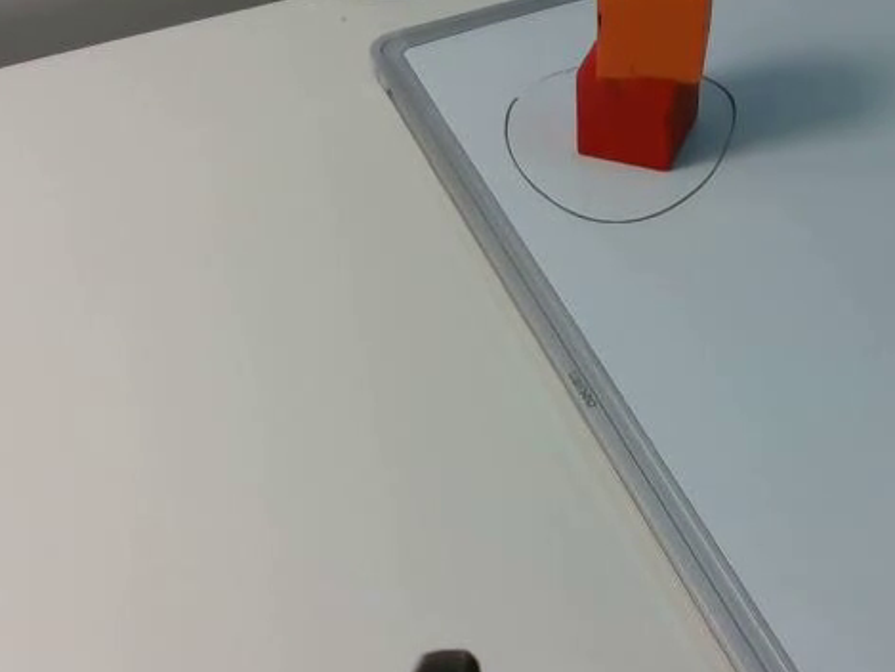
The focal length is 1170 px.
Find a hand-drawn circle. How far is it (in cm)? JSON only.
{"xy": [594, 189], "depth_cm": 59.2}
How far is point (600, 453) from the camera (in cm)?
48.6
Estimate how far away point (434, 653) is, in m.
0.42
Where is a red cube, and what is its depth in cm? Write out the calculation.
Location: (632, 119)
Endpoints: (577, 95), (685, 137)
Size in pixels = √((685 - 577)² + (137 - 95)²) = 116 px
Physical size ≈ 5.9 cm
Distance = focal length × physical size / size in pixels = 1170 × 5.9 / 116 = 59.5 cm
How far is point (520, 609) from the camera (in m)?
0.44
